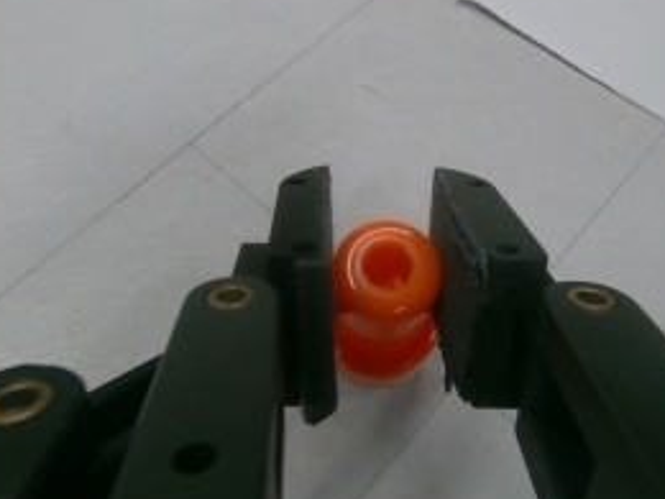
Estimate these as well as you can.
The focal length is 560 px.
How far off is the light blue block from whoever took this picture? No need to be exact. I can't spot any light blue block.
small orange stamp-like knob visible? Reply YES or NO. YES
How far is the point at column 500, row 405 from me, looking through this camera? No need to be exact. 9 cm
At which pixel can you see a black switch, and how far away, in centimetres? This photo doesn't show any black switch.
